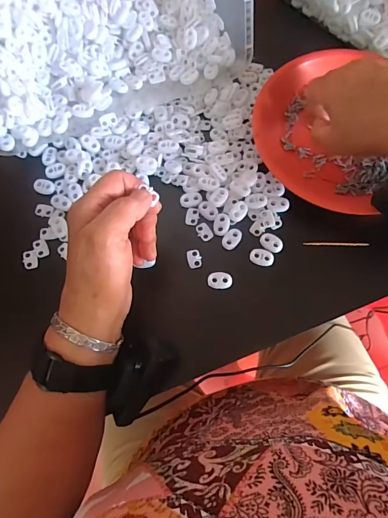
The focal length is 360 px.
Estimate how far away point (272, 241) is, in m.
0.351
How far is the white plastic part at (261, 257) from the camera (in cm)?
35.3
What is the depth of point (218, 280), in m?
0.342
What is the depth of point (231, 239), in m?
0.355
